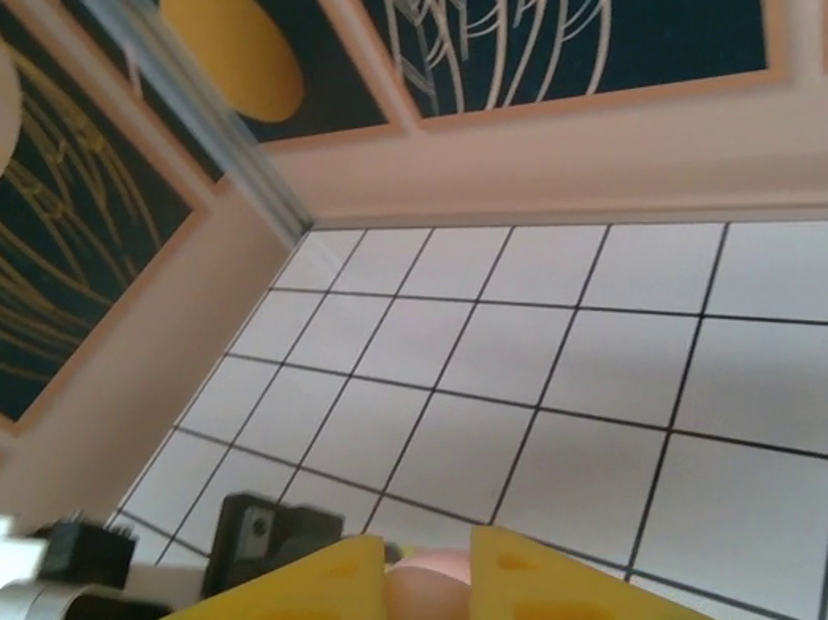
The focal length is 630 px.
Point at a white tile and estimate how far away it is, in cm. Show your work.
Pixel: (739, 512)
Opposite edges: (725, 594), (761, 451)
Apparent size = √((761 − 725)² + (594 − 451)²) = 147 px
Real size ≈ 9.2 cm
Depth = focal length × real size / apparent size = 630 × 9.2 / 147 = 39.4 cm
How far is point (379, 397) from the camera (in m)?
0.572
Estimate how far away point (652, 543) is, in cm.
38.6
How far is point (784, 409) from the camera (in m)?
0.399
